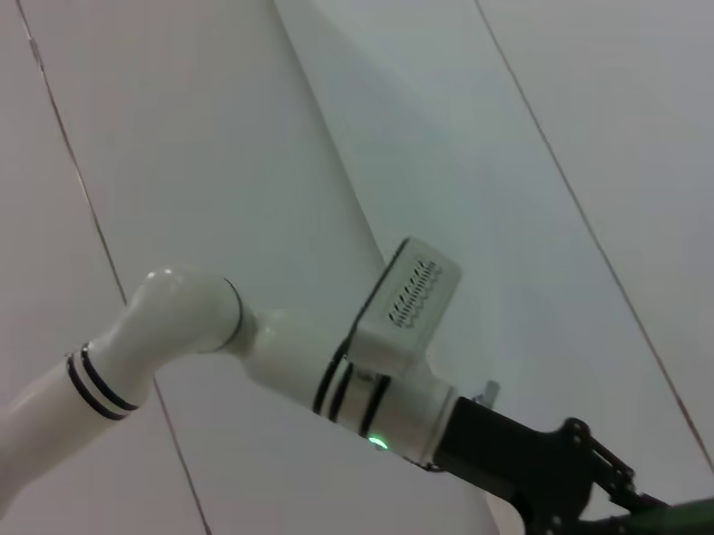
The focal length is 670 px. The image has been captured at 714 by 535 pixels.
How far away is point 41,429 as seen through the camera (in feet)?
1.550

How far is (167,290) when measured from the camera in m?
0.468

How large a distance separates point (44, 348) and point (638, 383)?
68.0 cm

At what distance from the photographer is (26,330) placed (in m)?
0.817

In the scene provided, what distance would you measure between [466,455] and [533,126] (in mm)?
413

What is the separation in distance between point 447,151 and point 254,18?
389 millimetres

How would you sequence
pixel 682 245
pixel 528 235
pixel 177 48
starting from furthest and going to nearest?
pixel 177 48 → pixel 528 235 → pixel 682 245

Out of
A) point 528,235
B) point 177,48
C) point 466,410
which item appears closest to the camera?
point 466,410

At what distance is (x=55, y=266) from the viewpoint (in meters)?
0.856

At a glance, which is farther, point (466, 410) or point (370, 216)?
point (370, 216)

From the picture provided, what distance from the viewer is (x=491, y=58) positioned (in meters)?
0.784

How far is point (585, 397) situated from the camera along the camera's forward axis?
78.7cm

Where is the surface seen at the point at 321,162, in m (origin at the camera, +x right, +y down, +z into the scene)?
(-0.068, -0.170, 1.067)

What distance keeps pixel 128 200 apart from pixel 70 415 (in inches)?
19.82

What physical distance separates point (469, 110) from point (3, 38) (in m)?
0.624

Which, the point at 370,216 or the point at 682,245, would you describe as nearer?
the point at 682,245

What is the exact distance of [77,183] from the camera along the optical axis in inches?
35.54

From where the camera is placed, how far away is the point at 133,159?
941 mm

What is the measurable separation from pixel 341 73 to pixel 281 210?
237 millimetres

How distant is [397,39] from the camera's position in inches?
36.48

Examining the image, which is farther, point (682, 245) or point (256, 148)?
point (256, 148)

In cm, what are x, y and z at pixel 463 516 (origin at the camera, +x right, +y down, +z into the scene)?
(14.6, 36.5, 100.3)

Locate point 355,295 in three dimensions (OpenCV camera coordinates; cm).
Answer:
(-1.5, 4.1, 104.3)
